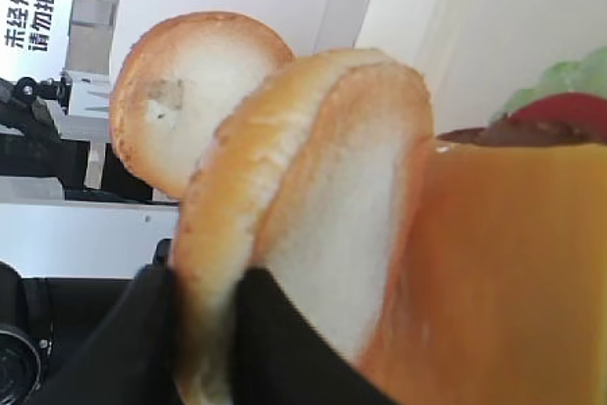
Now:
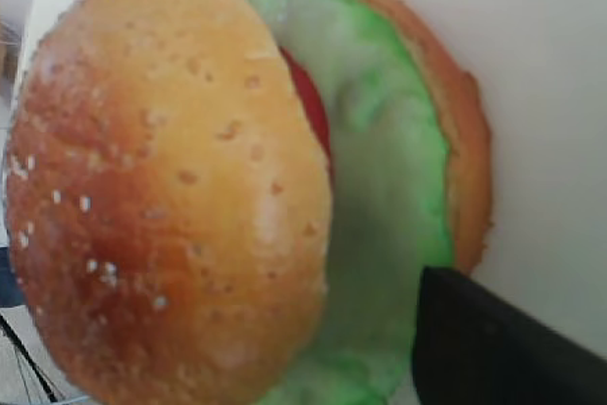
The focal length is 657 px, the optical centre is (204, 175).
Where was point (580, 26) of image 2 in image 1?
out of view
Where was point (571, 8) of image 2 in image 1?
out of view
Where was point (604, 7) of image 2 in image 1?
out of view
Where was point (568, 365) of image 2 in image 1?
on the gripper
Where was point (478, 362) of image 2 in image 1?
on the gripper
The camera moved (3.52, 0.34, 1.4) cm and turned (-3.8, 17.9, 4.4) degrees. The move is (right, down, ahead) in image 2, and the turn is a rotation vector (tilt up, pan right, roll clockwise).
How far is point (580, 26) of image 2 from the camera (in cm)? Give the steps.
Match in image 1: out of view, so can't triangulate
Estimated depth ≈ 13.1 cm
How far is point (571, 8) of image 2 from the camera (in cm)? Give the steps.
Match in image 1: out of view, so can't triangulate
Estimated depth ≈ 13.2 cm
